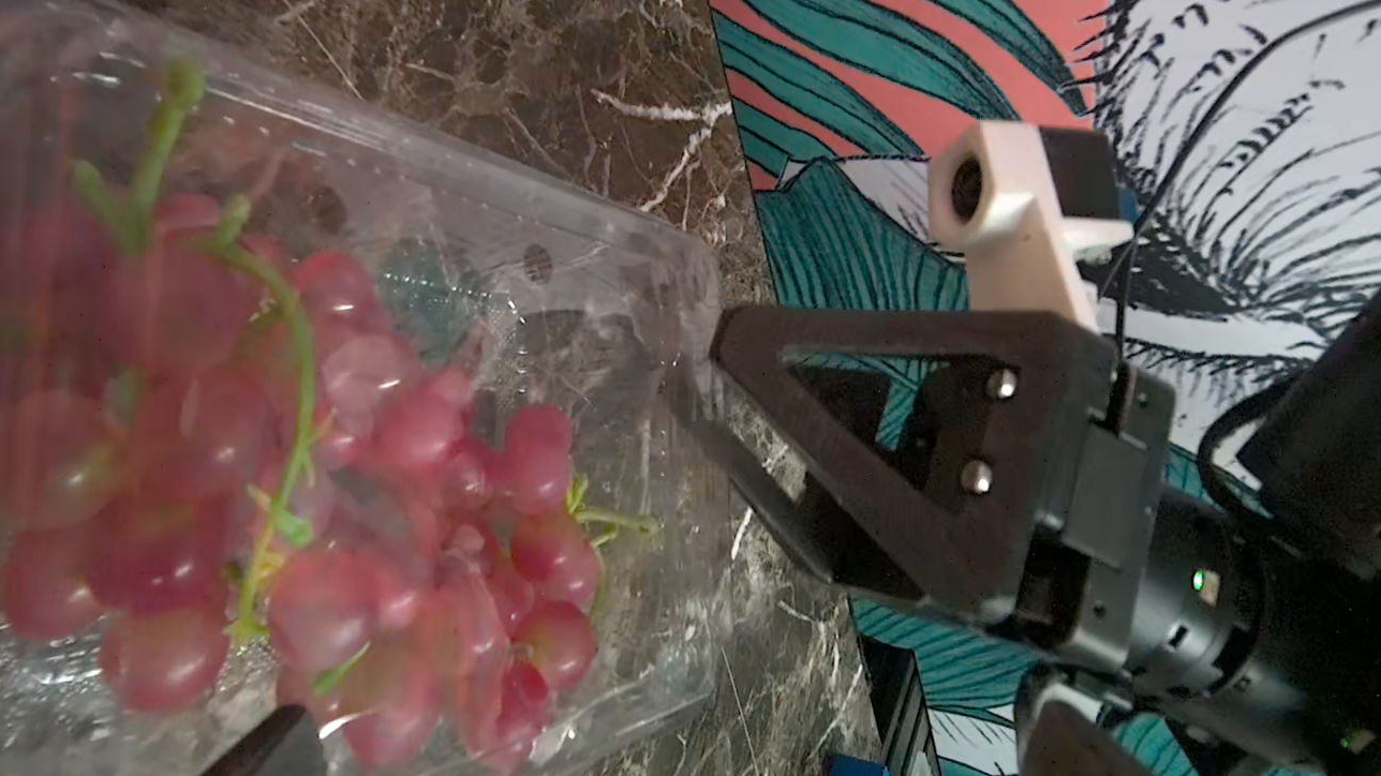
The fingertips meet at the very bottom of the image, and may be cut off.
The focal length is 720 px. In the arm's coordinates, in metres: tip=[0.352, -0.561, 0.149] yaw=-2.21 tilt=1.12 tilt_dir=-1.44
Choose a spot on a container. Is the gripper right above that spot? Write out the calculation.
Container: pixel (537, 286)
Going straight down, the gripper lands at: (208, 639)
Gap right in the picture ≈ 0.094 m
Gap up in the picture ≈ 0.098 m
Picture right, in the arm's axes = (cos(yaw), sin(yaw)) = (cos(-2.21), sin(-2.21)) = (-0.597, -0.803)
Picture up, in the arm's axes = (-sin(yaw), cos(yaw)) = (0.803, -0.597)
Move = gap right × picture right + gap up × picture up = 0.094 × (-0.597, -0.803) + 0.098 × (0.803, -0.597) = (0.023, -0.134) m
Goal = tip + move = (0.352, -0.561) + (0.023, -0.134) = (0.375, -0.695) m
Distance to move = √(0.023² + (-0.134)²) = 0.136 m
Lined up (within 0.02 m)? 0.136 ≥ 0.02, so no
